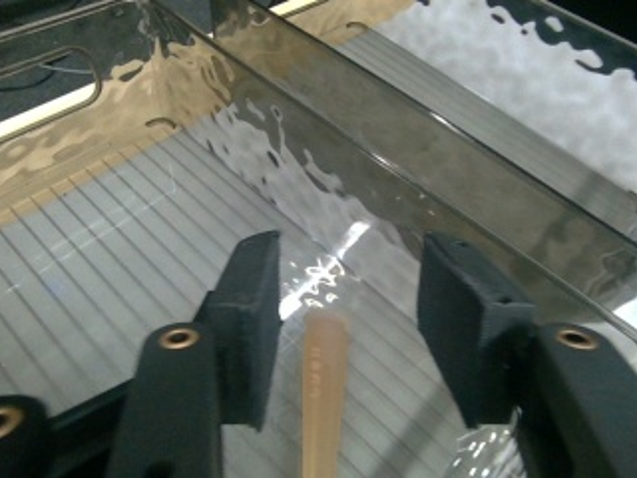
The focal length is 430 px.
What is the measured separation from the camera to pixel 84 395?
173 millimetres

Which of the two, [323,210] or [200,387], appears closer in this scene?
[200,387]

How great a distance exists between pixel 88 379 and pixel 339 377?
0.10m

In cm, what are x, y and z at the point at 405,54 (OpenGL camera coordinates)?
(6.8, 14.5, -34.1)

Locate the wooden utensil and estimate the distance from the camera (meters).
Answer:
[323, 399], 0.181 meters

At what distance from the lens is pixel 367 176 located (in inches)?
6.90

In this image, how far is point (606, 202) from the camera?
27.3 centimetres

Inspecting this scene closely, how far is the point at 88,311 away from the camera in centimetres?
19.2

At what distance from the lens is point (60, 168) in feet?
0.73

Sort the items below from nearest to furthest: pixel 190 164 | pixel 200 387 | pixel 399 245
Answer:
1. pixel 200 387
2. pixel 399 245
3. pixel 190 164

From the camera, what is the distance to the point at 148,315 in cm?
19.3

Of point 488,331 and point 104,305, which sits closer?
point 488,331

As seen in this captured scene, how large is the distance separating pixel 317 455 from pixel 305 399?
0.02 meters

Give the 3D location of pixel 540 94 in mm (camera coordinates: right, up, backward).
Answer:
(149, 97, -290)

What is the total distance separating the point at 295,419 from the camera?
0.575 feet

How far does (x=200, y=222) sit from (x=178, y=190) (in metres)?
0.03

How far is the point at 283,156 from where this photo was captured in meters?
0.21

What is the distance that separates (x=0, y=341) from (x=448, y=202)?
0.19m
